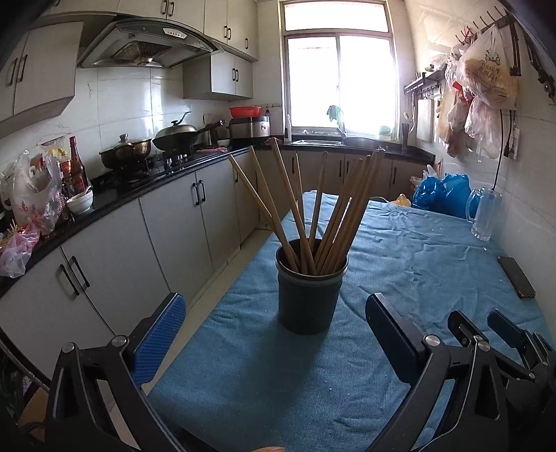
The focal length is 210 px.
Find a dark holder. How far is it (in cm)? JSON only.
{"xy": [308, 298], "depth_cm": 21.5}
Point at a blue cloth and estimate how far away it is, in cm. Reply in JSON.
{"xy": [247, 385], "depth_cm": 18.5}
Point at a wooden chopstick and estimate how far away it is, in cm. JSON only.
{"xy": [304, 242], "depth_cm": 24.7}
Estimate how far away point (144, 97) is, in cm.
103.1
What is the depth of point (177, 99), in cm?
133.0
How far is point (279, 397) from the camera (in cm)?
17.2
